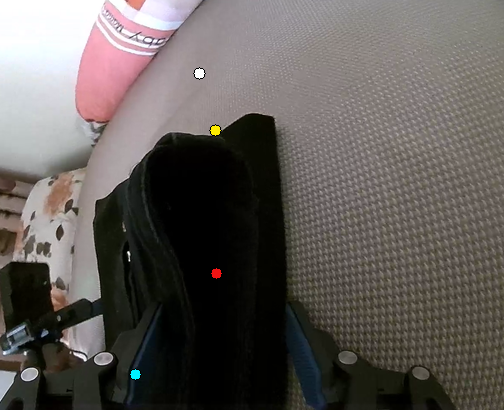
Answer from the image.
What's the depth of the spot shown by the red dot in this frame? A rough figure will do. 117 mm
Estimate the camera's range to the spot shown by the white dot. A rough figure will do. 265 mm
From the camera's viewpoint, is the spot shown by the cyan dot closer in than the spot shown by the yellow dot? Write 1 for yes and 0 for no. 1
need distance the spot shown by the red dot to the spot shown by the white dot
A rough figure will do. 235 mm
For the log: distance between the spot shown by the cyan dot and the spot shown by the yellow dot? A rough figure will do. 183 mm
